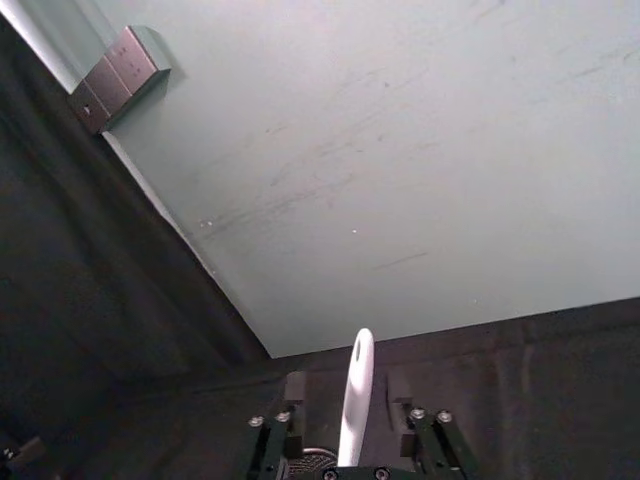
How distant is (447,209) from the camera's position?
0.682m

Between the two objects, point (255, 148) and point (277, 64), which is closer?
point (277, 64)

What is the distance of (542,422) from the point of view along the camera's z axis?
28.9 cm

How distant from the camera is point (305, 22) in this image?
2.016 ft

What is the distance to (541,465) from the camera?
10.48 inches

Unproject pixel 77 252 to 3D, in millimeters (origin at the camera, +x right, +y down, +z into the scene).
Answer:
(-524, 26, 847)

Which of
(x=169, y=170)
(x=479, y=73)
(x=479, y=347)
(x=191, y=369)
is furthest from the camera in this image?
(x=191, y=369)

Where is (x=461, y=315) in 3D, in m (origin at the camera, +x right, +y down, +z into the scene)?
(0.282, 0.149, 0.780)

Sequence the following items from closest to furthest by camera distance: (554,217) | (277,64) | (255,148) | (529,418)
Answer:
(529,418) → (554,217) → (277,64) → (255,148)

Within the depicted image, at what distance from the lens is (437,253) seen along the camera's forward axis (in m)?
0.732

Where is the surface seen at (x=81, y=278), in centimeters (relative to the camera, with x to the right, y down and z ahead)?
(-51.8, 8.3, 85.1)

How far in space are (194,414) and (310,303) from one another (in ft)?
1.345

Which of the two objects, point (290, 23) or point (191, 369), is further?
point (191, 369)

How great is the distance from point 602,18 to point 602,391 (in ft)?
1.509

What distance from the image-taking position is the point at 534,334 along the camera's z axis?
0.358m

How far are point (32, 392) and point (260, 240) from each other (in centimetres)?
55.0

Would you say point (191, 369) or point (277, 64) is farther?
point (191, 369)

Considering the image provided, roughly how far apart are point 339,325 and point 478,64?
23.72 inches

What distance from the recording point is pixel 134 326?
2.976ft

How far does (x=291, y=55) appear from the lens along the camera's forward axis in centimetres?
64.8

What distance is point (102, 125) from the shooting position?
837mm

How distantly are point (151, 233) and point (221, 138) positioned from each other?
0.300m

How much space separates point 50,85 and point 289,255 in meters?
0.622
